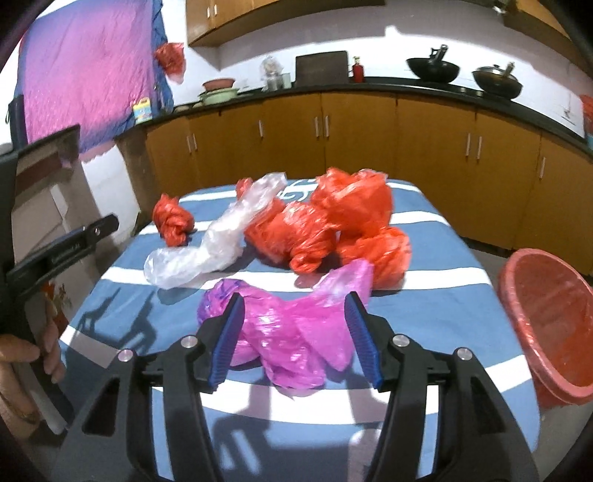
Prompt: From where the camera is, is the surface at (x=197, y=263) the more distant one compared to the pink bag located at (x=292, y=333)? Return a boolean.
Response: True

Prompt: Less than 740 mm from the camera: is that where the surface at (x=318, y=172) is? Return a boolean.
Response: False

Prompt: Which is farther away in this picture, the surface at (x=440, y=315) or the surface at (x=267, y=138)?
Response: surface at (x=267, y=138)

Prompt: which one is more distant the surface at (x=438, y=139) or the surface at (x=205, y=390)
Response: surface at (x=438, y=139)

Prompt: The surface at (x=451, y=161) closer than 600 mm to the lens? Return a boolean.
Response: False

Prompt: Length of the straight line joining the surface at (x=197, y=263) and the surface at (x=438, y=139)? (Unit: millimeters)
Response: 1063

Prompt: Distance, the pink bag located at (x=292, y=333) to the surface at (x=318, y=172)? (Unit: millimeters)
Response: 1198

